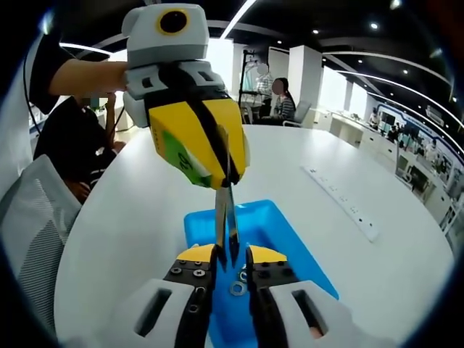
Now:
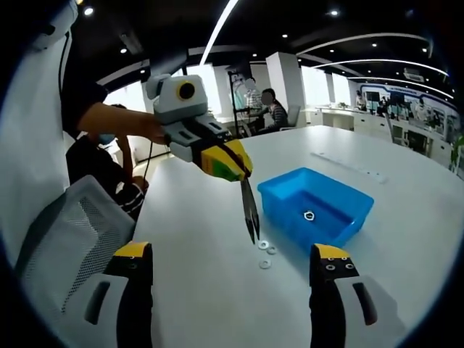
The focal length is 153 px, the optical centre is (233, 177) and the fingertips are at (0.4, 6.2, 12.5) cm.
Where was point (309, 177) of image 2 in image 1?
[271, 215]
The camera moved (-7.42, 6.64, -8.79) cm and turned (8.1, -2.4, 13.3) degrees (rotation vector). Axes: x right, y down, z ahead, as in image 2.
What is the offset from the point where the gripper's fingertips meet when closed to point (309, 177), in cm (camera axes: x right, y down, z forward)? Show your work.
Match in image 1: (271, 215)
Lens distortion: small
Corrected for the turn = (271, 215) rotated by (-8.1, 2.4, -13.3) degrees = (290, 228)
Disparity in y = 228 - 177 = 51 px
Pixels from centre = 228 - 177 = 51 px
Depth = (focal length * move down - pixels from centre * move ahead) / disparity = (153 * 6.64 - 51 * (-8.79)) / 51 = (1015.92 - (-448.29)) / 51 = 1464.21 / 51 = 28.7 cm
Right of the camera ~ 15.8 cm
Down from the camera ~ 0.0 cm
Offset = (right, down, depth) - fingertips = (15.8, 0.0, 28.7) - (0.4, 6.2, 12.5) = (15.4, -6.2, 16.2) cm
Would closing now pinch that exact spot? no
